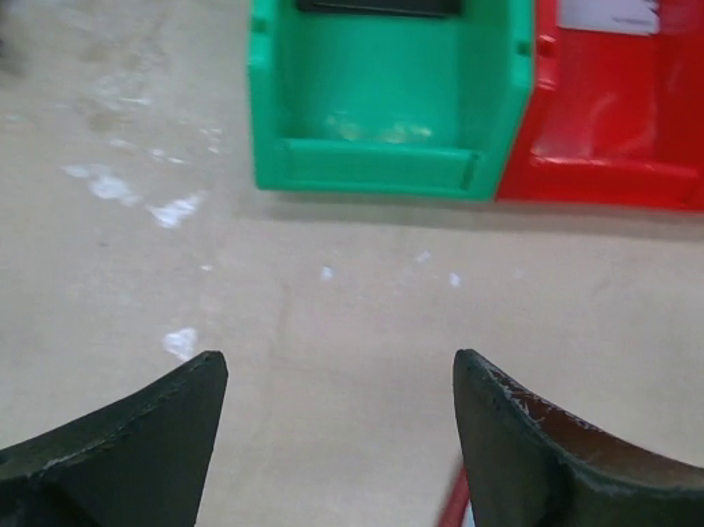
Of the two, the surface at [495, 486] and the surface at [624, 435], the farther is the surface at [624, 435].
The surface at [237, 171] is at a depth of 289 millimetres.
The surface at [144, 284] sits 280 millimetres from the camera.
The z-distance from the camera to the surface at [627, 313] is 301 millimetres.
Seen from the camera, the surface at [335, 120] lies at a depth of 295 millimetres.
